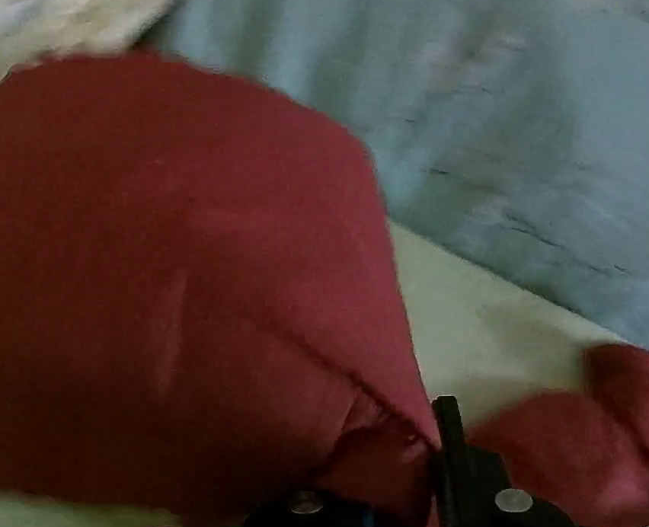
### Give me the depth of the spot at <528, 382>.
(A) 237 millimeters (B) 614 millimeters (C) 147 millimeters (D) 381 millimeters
(D)

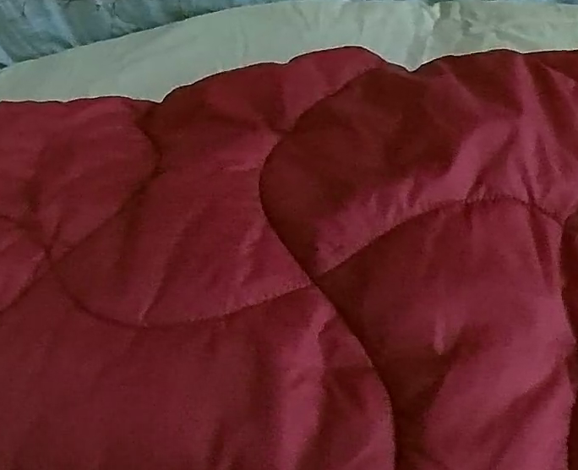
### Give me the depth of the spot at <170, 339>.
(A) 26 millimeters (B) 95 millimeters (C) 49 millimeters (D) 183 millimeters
(D)

